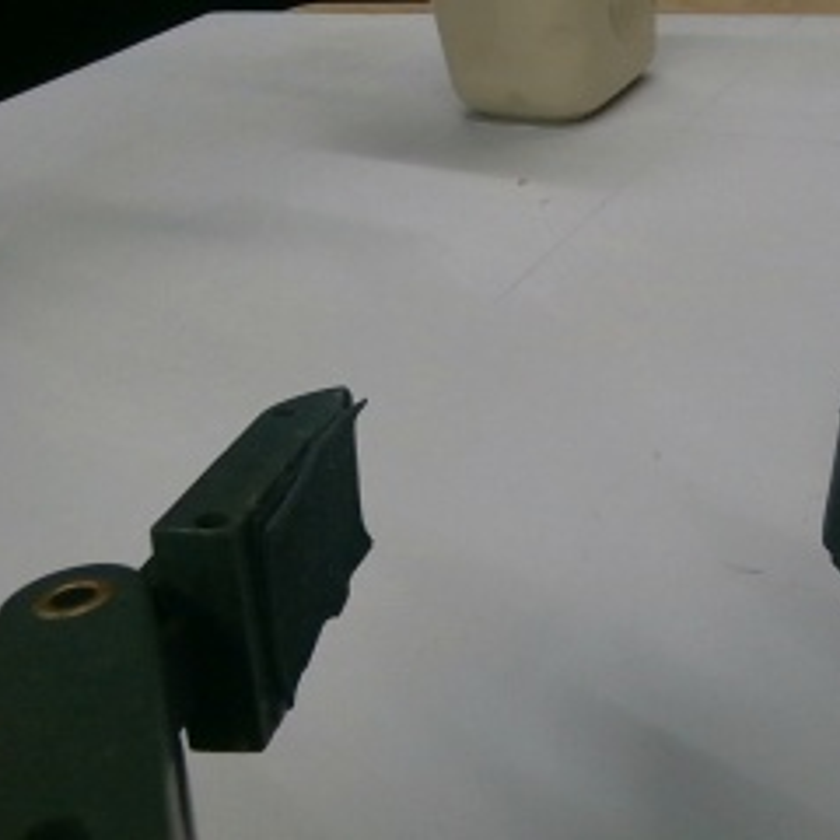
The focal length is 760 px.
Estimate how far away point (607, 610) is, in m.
0.152
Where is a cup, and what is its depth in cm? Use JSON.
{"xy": [547, 54], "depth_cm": 31.3}
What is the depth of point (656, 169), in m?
0.292
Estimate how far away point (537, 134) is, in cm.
33.6
